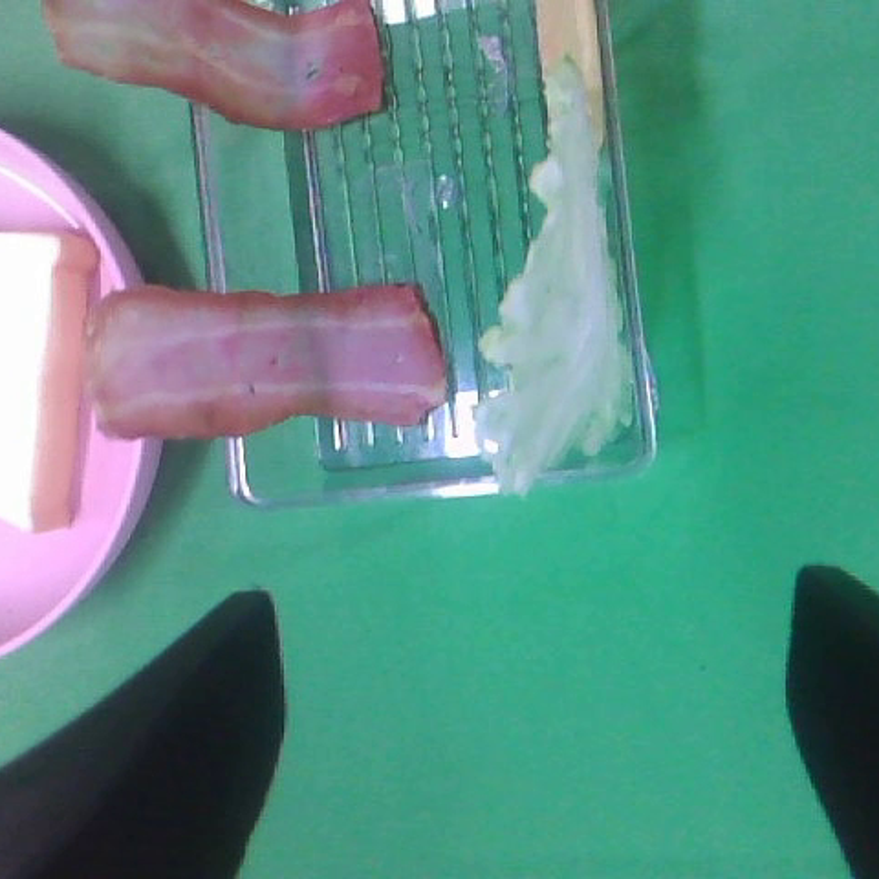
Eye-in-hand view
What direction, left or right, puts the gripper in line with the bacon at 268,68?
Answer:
left
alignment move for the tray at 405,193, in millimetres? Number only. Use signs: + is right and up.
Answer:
[-35, 26]
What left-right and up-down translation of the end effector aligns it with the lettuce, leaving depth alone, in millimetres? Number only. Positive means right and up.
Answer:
[12, 7]
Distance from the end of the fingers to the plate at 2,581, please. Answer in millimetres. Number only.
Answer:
313
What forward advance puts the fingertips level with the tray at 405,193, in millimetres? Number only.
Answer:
233
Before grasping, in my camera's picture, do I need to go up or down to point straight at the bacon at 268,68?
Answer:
up
